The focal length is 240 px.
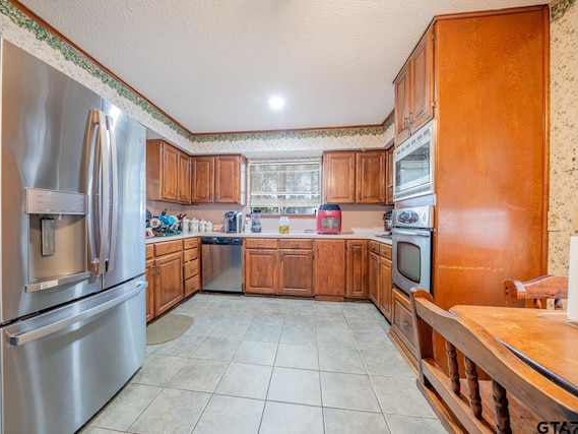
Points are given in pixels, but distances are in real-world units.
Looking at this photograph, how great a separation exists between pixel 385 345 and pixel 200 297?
226cm

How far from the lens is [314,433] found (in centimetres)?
121

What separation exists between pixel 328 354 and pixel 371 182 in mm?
2389

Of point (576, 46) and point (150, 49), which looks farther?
point (150, 49)

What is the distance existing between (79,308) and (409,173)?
7.47 ft

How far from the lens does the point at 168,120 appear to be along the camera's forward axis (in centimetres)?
302

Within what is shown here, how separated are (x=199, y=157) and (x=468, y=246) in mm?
3542

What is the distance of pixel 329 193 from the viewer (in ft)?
11.7

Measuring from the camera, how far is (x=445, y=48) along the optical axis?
1560 mm

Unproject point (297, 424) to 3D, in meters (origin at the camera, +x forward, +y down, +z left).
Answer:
(1.26, 1.08, -0.04)

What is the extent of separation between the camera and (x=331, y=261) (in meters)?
3.09

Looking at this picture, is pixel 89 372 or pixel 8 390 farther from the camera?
pixel 89 372

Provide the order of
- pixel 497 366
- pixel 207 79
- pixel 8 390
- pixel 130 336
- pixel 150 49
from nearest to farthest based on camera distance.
1. pixel 497 366
2. pixel 8 390
3. pixel 130 336
4. pixel 150 49
5. pixel 207 79

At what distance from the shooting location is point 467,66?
1549mm

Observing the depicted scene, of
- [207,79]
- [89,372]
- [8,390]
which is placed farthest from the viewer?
[207,79]

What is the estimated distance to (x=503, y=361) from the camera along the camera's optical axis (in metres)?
0.41

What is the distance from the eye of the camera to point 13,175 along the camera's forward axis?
0.86m

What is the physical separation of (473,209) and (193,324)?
2.49m

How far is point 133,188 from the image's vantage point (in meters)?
1.49

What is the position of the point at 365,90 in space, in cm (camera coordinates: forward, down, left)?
(247, -127, -76)

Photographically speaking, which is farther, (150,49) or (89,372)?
(150,49)

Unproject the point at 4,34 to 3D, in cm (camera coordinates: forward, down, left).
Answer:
(136, -110, 171)

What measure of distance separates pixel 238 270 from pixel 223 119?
202 cm
